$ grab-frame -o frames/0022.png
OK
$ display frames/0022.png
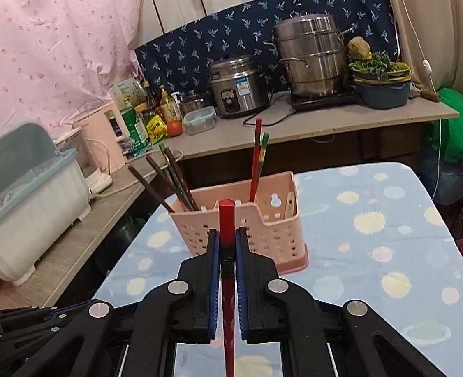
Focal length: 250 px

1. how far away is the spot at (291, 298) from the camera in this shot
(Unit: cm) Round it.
about 7 cm
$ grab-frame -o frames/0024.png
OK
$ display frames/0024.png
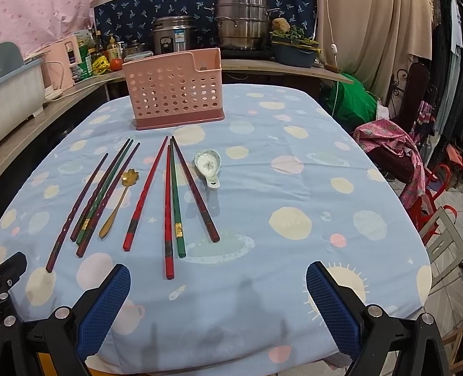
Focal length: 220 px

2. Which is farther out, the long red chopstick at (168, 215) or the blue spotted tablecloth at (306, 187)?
the blue spotted tablecloth
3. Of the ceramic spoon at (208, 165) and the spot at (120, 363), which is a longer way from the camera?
the ceramic spoon at (208, 165)
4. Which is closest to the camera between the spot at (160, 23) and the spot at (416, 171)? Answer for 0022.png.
the spot at (416, 171)
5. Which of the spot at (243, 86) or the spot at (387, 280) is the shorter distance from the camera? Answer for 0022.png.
the spot at (387, 280)
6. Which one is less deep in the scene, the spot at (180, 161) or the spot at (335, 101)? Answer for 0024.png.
the spot at (180, 161)
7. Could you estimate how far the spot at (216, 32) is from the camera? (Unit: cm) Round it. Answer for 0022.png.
about 115 cm
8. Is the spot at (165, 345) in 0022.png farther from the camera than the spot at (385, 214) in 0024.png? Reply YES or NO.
NO
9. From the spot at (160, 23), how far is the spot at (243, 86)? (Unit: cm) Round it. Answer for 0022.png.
about 77 cm
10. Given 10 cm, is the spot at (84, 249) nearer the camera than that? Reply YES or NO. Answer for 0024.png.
NO
